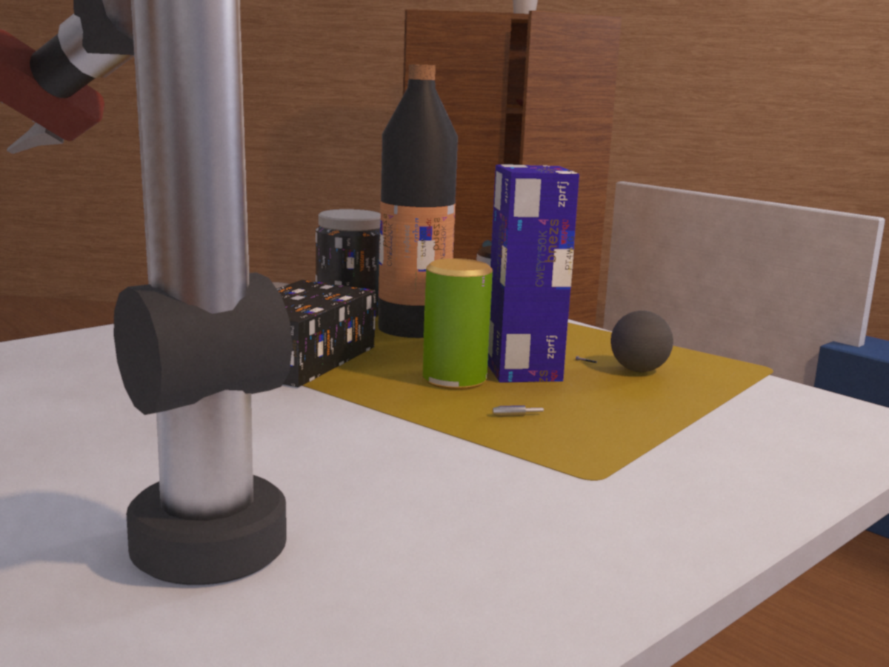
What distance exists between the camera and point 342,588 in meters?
0.587

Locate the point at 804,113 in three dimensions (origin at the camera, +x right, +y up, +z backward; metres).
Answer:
(1.395, 0.855, -3.669)

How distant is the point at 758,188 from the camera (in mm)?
3763

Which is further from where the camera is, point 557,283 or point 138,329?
point 557,283

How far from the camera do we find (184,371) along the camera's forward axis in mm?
545

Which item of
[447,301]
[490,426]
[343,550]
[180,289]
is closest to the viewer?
[180,289]

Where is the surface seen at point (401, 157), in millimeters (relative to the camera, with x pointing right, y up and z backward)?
(-48, 198, -1066)

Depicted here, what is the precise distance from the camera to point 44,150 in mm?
4027

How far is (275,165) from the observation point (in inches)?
155.14

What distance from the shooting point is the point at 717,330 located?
8.619 ft

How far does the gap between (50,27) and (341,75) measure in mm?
1227

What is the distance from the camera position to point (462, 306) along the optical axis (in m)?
0.920

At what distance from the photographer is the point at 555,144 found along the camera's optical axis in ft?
7.895

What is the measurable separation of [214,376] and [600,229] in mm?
2082

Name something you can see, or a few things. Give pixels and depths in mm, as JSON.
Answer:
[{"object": "can", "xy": [456, 323], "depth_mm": 925}, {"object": "ball", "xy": [641, 341], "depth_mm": 990}]

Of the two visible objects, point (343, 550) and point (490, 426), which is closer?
point (343, 550)

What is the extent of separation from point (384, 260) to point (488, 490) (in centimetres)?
45.0

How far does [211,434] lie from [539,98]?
192.4 cm
